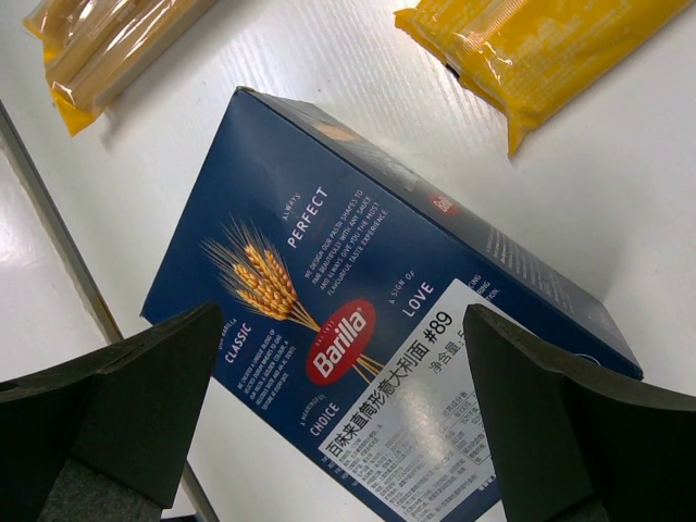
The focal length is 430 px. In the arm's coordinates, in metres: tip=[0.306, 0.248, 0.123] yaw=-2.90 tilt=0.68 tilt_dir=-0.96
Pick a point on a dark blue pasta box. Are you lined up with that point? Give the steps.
Dark blue pasta box: at (344, 269)
Going straight down, the gripper lands at: (364, 288)
Offset right in the picture ~ -0.009 m
Offset up in the picture ~ 0.007 m
Picture right, in the arm's axes = (cos(yaw), sin(yaw)) = (cos(-2.90), sin(-2.90)) = (-0.971, -0.239)
Picture up, in the arm's axes = (-sin(yaw), cos(yaw)) = (0.239, -0.971)
Move = offset right * picture right + offset up * picture up = -0.009 * (-0.971, -0.239) + 0.007 * (0.239, -0.971) = (0.010, -0.005) m
New position = tip + move = (0.306, 0.248) + (0.010, -0.005) = (0.316, 0.243) m
Length of the move = sqrt(0.010**2 + (-0.005)**2) = 0.011 m
Lined up (within 0.02 m)? 0.011 < 0.02, so yes
